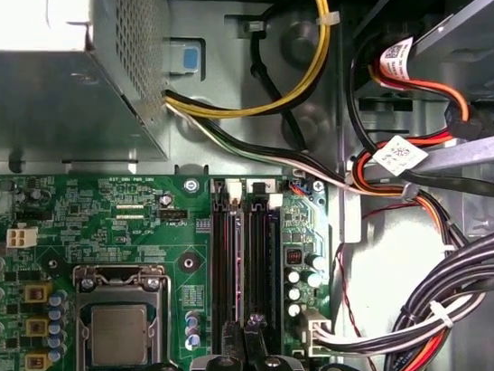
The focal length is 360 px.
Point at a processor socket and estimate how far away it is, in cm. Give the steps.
Location: (117, 331)
Edge pixels: (77, 327), (170, 325)
Apparent size = sqrt((170 - 77)^2 + (327 - 325)^2) = 93 px
Real size ≈ 5.0 cm
Depth = focal length * real size / apparent size = 360 * 5.0 / 93 = 19.4 cm
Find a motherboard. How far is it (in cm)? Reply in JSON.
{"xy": [139, 237], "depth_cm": 20.1}
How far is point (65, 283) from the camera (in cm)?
19.7
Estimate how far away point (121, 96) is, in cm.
8.9
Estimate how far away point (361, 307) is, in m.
0.220
